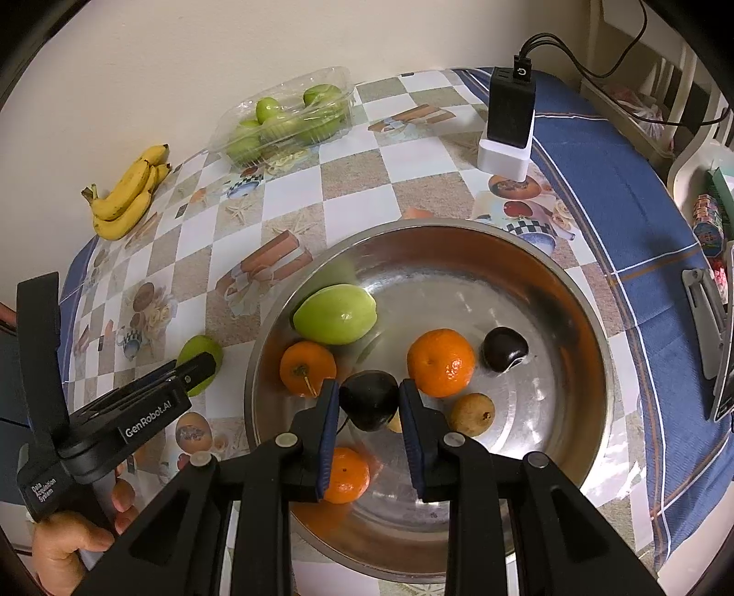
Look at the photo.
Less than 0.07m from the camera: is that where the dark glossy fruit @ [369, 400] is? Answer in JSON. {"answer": false}
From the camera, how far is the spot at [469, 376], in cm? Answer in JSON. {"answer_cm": 14.7}
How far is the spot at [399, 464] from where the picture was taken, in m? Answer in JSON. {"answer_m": 0.162}
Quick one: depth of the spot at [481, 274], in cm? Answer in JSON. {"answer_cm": 18.3}
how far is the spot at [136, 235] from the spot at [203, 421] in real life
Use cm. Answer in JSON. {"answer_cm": 35.6}
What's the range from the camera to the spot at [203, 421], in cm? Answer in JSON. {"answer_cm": 20.4}
